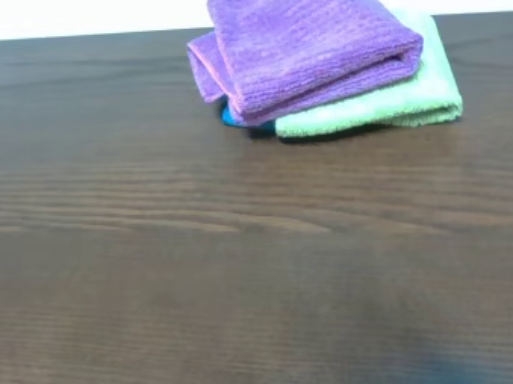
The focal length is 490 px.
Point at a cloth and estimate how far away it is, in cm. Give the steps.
Pixel: (306, 46)
Edges: (194, 71), (388, 12)
Apparent size = sqrt((388 - 194)**2 + (71 - 12)**2) = 203 px
Physical size ~ 15.6 cm
Depth = focal length * physical size / apparent size = 490 * 15.6 / 203 = 37.7 cm
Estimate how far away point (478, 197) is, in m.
0.332
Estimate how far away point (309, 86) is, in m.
0.358
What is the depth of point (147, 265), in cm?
31.8
